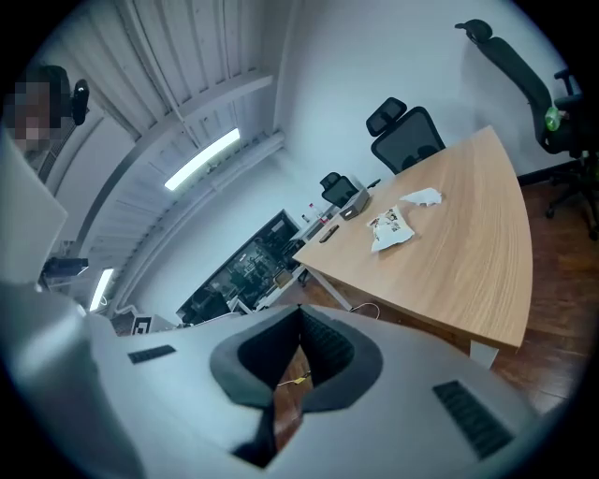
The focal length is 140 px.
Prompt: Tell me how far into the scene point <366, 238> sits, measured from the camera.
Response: Judging by eye, point <366, 238> is 1.5 feet from the camera.

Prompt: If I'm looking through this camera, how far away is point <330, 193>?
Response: Point <330, 193> is at a depth of 6.4 feet.

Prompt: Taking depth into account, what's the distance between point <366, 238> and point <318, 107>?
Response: From point <366, 238> to point <318, 107> it is 6.7 feet.

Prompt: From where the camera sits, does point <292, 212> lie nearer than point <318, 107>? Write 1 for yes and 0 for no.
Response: 0

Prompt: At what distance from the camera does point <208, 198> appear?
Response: Seen from the camera, point <208, 198> lies at a depth of 7.8 feet.

